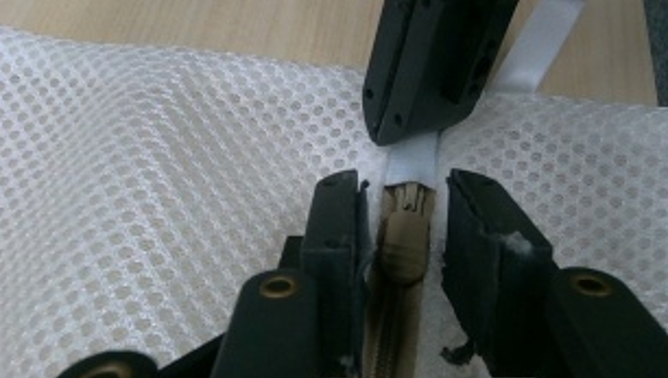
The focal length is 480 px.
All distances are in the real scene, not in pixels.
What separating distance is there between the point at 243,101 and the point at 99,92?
1.60 inches

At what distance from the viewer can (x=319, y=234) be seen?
0.073 m

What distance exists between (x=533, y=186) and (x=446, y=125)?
2.5 cm

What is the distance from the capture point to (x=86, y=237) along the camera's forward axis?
11.3 cm

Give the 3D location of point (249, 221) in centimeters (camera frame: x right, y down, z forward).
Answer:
(-1.9, 0.7, 11.1)

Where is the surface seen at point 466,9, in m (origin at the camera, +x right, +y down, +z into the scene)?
(0.026, -0.036, 0.091)

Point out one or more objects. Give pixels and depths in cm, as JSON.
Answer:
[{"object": "tan zipper", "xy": [385, 350], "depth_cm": 10.5}, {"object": "white tape", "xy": [411, 156], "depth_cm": 11.6}, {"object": "zipper slider", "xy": [404, 237], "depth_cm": 10.0}]

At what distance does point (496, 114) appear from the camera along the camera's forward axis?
116 mm

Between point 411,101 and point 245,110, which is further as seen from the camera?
point 245,110

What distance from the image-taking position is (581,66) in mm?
132

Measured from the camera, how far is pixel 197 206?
4.52 inches

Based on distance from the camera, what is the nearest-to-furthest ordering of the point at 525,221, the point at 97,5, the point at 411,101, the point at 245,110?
the point at 525,221 < the point at 411,101 < the point at 245,110 < the point at 97,5

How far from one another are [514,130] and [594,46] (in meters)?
0.048

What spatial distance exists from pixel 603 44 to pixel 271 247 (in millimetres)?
114

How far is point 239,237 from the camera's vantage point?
11.0cm

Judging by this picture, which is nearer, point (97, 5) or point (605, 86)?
point (605, 86)

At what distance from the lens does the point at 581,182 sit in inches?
4.18

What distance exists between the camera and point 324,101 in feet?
0.410
